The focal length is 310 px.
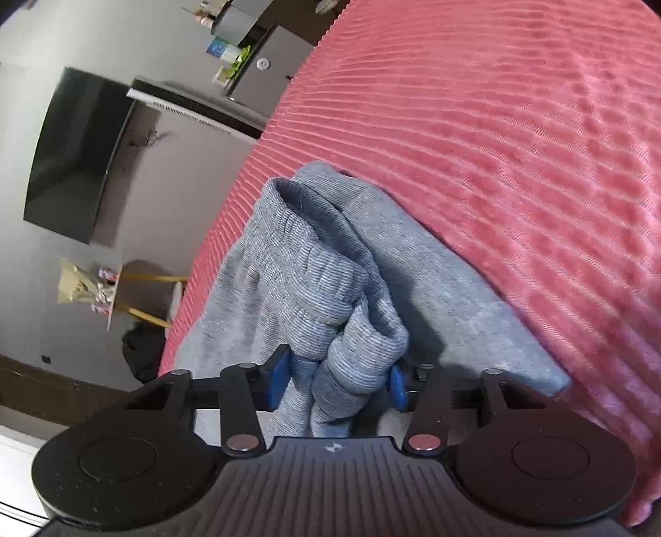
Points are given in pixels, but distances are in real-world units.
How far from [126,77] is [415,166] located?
1724 millimetres

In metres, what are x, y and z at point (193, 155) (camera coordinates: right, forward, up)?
(-0.830, 1.564, 0.722)

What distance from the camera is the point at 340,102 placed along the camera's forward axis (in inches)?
12.52

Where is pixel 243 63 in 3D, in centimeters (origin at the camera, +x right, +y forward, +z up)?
(-41.6, 111.0, 97.8)

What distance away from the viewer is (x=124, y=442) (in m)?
0.048

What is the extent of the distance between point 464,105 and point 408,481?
0.723ft

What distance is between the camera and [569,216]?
0.384 ft

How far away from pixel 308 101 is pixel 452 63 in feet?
0.823

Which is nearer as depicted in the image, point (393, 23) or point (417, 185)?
point (417, 185)

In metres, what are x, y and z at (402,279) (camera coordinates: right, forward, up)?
(0.033, 0.149, 0.000)

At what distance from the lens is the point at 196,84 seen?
49.53 inches

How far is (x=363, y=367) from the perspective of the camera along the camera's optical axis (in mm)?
114

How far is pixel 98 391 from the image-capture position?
1.978 meters

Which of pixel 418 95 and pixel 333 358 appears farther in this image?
pixel 418 95

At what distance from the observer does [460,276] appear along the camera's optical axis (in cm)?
14.4

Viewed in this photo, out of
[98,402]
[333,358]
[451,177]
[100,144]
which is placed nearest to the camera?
[333,358]

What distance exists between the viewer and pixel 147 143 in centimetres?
139.7

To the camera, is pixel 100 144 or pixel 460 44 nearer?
pixel 460 44

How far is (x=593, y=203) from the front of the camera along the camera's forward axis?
0.106 metres

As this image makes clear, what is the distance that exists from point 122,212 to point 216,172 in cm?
65.1

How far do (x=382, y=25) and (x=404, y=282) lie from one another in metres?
0.366

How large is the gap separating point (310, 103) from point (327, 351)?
38.2 centimetres

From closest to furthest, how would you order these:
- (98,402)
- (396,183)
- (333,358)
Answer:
(333,358), (396,183), (98,402)
